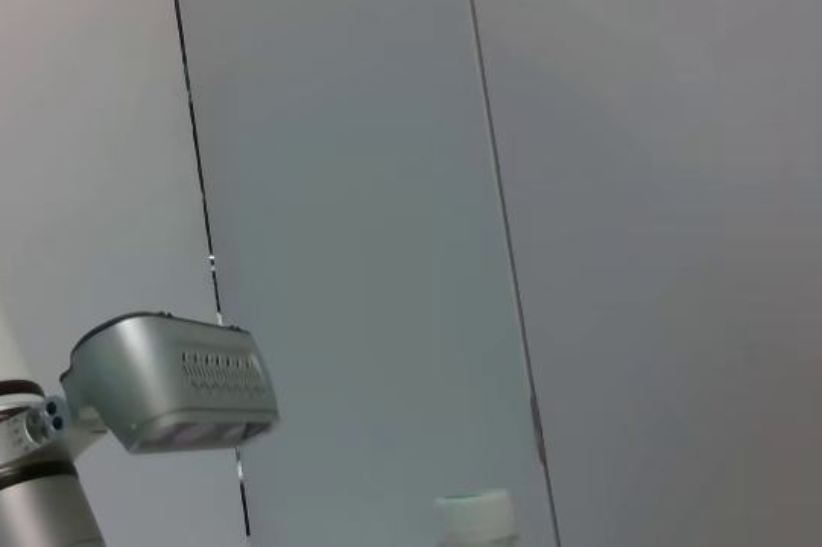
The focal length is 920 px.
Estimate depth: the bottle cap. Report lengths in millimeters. 366
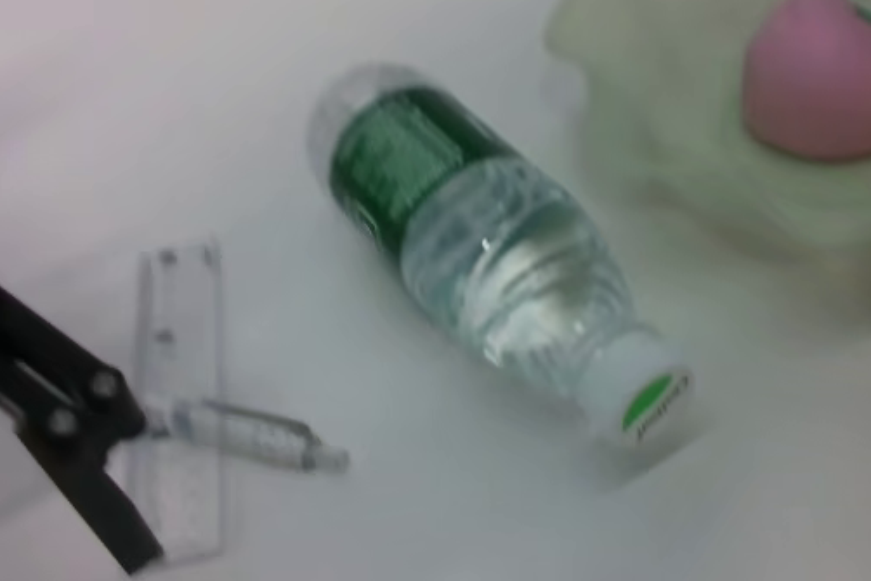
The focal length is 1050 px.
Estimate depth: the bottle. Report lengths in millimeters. 319
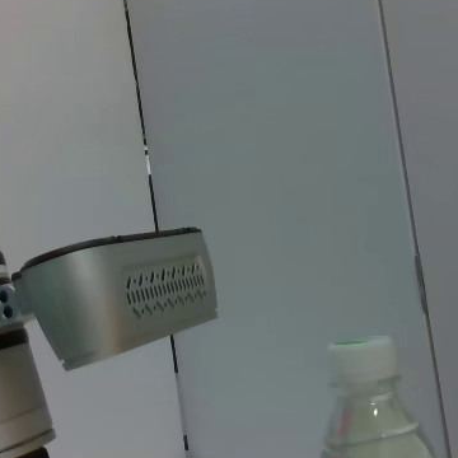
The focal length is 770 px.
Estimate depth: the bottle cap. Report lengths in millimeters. 351
